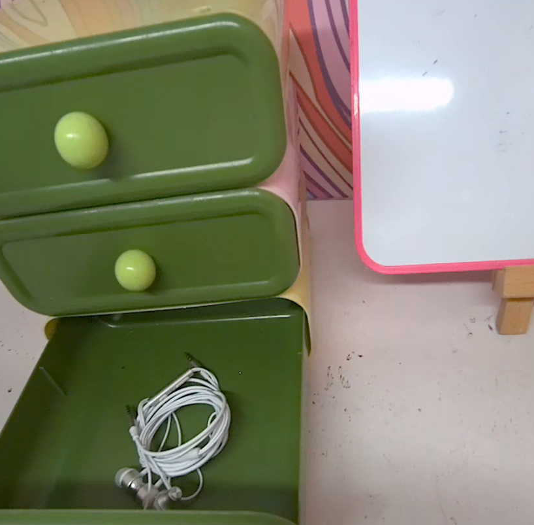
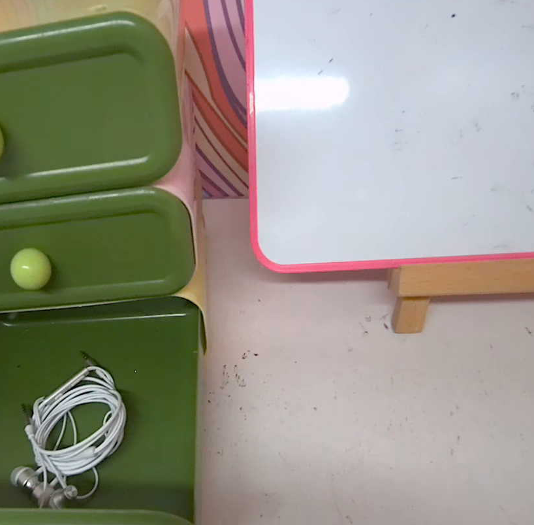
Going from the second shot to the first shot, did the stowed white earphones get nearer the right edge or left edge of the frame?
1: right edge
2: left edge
1: right edge

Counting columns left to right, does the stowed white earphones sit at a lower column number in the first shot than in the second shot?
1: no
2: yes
1: no

